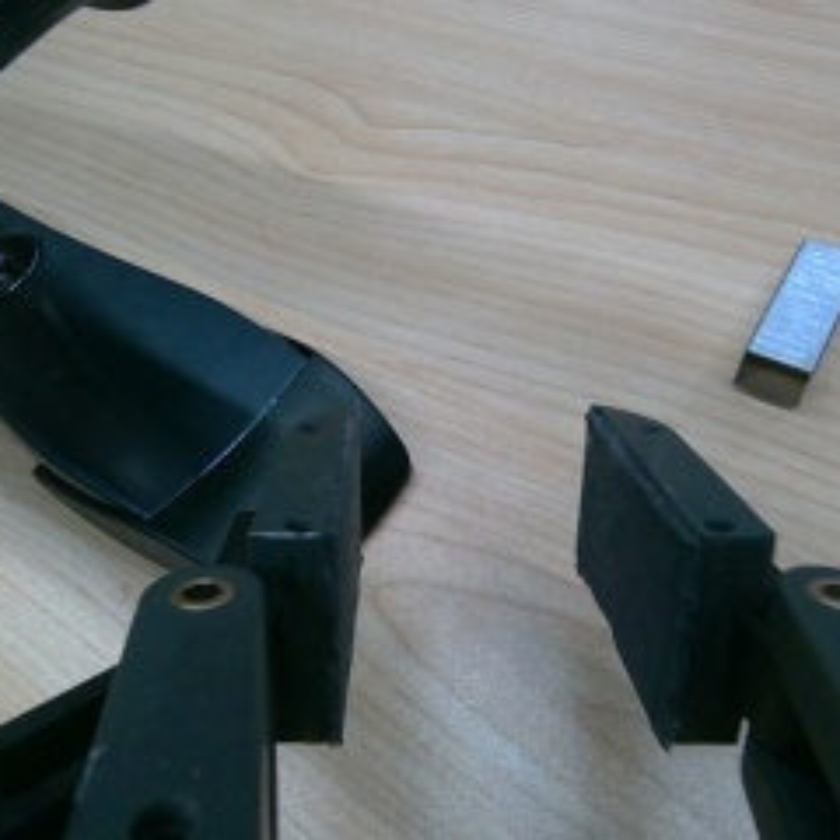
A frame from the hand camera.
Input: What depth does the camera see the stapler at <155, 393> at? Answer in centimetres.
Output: I'd say 14.5 centimetres.
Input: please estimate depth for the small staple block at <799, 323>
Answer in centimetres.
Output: Depth: 14.4 centimetres.
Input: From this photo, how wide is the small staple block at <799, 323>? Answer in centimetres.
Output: That'd be about 1.2 centimetres.
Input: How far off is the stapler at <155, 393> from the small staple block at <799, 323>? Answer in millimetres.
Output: It comes to 123 millimetres.
